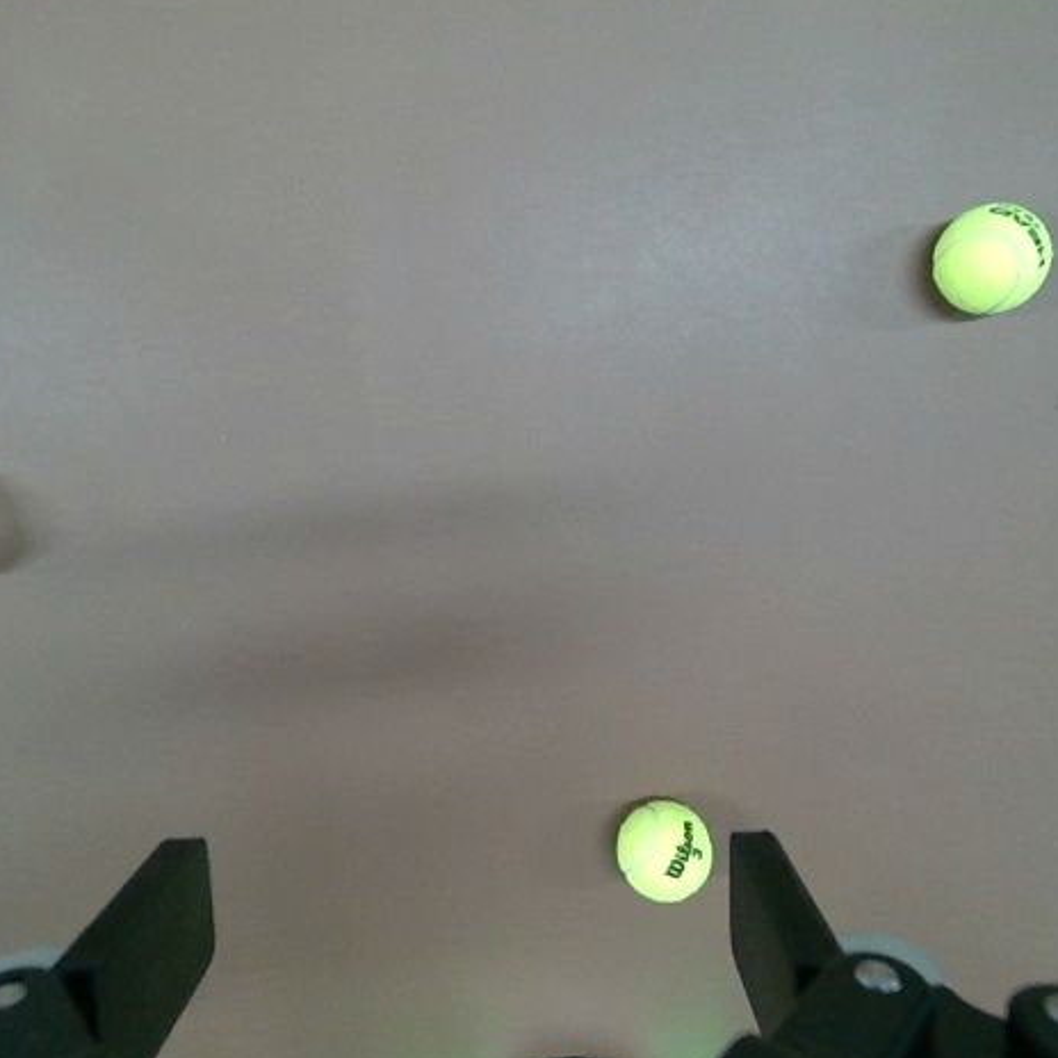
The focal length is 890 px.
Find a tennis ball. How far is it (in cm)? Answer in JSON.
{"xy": [993, 254], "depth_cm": 54.1}
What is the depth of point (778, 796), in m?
0.665
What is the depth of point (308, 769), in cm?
67.7
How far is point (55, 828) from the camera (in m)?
0.696
